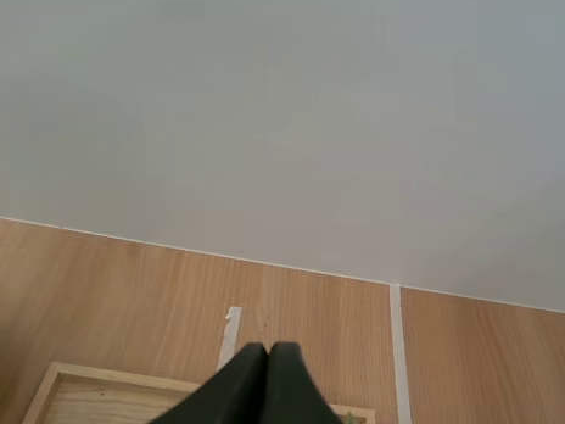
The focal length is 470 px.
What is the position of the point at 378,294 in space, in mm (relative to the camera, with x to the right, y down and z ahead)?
(102, 88, 494)

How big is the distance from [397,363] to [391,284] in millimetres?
94

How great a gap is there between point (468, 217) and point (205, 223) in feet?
0.813

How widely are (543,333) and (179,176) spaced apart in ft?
1.361

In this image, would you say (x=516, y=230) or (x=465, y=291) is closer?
(x=516, y=230)

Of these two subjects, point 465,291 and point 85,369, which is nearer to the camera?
point 85,369

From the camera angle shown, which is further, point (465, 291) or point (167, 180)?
point (465, 291)

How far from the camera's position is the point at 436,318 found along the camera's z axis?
19.00 inches

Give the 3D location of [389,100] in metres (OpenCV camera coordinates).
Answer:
(0.077, -0.080, 0.337)

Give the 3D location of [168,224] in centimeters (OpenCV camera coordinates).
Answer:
(-11.0, 1.3, 47.3)

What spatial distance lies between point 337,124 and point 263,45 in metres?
0.080

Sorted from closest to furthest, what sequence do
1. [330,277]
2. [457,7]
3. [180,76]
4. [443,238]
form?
[457,7]
[180,76]
[443,238]
[330,277]

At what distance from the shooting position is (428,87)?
32.5 cm

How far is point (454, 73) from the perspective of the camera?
0.315 m

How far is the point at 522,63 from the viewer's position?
0.303m

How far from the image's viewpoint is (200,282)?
0.475 m

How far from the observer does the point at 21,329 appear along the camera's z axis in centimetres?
41.5

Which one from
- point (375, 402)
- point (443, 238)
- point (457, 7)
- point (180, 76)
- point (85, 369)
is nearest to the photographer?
point (457, 7)

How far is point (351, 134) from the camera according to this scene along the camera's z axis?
364 millimetres

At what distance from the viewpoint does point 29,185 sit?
453mm

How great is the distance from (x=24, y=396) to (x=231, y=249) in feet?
0.705

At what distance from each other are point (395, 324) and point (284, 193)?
180mm

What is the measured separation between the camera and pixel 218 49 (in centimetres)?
32.5
